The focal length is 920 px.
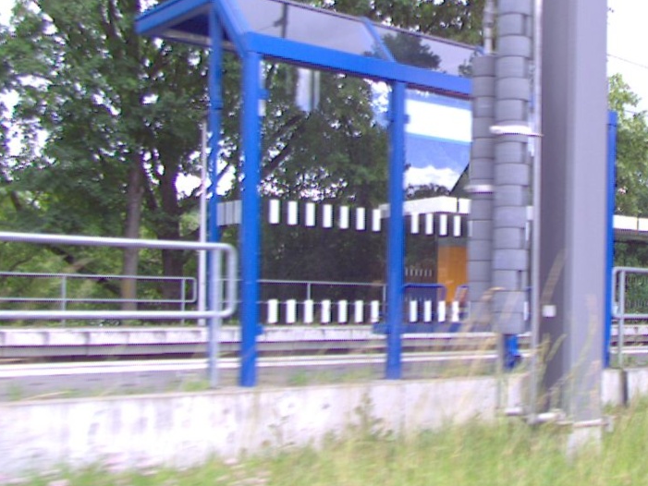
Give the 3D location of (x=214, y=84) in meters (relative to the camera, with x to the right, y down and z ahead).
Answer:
(-0.73, -1.06, 6.68)

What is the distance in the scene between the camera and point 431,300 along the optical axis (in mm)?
7017

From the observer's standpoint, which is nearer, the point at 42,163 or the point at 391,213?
the point at 391,213

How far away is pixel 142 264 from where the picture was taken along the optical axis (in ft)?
97.9

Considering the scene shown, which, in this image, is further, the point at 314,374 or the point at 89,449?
the point at 314,374

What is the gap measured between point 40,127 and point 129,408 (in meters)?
15.3

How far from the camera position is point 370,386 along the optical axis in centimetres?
642

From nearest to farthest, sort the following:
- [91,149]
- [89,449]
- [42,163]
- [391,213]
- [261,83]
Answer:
1. [89,449]
2. [261,83]
3. [391,213]
4. [42,163]
5. [91,149]

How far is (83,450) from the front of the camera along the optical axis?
5364mm

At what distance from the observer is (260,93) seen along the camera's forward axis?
627 centimetres

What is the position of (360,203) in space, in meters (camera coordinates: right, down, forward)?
(0.29, -0.27, 6.69)

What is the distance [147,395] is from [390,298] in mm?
1980

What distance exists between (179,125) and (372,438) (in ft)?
42.9

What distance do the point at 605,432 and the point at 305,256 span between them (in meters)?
22.0

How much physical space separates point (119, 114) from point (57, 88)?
4.12ft

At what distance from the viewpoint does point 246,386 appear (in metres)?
5.97

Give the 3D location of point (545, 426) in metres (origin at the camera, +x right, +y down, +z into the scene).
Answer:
(1.42, 1.13, 5.71)

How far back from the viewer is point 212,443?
577 cm

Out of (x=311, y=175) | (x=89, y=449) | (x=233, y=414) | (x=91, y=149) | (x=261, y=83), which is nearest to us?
(x=89, y=449)

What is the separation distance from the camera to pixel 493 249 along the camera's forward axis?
5.64 metres

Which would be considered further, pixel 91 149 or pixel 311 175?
pixel 311 175

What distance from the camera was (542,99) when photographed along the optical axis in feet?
19.4

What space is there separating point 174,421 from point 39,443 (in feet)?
2.53
